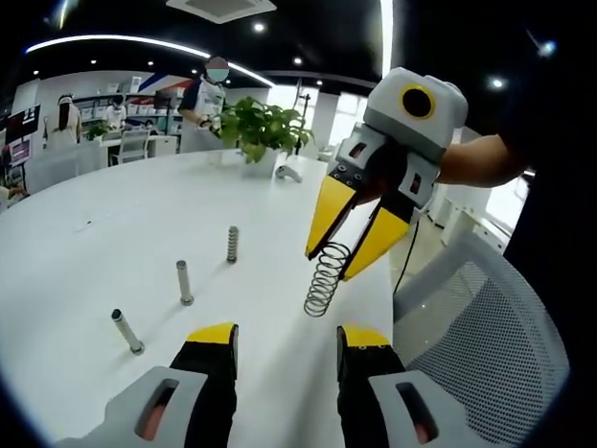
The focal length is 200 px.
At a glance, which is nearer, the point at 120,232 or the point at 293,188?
the point at 120,232

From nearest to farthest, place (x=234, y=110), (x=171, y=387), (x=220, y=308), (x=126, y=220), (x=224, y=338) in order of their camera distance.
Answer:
1. (x=171, y=387)
2. (x=224, y=338)
3. (x=220, y=308)
4. (x=126, y=220)
5. (x=234, y=110)

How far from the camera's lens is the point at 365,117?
0.152m

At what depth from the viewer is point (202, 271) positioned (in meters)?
0.253

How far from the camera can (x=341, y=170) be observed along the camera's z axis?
0.123 metres

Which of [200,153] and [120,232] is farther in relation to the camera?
[200,153]

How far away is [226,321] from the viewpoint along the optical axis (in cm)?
19.2

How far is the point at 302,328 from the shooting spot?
0.681 ft

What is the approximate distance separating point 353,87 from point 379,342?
5.473 m

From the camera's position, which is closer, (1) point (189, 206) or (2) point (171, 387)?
(2) point (171, 387)

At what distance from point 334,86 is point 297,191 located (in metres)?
4.986

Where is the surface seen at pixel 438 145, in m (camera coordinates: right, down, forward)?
(0.113, -0.064, 0.126)

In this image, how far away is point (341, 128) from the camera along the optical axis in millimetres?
4602

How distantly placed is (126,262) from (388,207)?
0.331 meters

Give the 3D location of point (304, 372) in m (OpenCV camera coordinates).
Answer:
(0.007, 0.141, 0.156)

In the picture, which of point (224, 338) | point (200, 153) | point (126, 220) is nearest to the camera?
point (224, 338)

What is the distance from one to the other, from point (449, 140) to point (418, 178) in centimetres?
4.8

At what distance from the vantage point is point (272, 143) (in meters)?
0.747

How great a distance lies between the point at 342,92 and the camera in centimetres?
433.8

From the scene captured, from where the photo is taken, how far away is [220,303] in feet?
0.702

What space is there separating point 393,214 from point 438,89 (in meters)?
0.108

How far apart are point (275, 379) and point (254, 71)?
5821mm

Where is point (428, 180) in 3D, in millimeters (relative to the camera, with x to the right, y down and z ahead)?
(100, -34, 130)
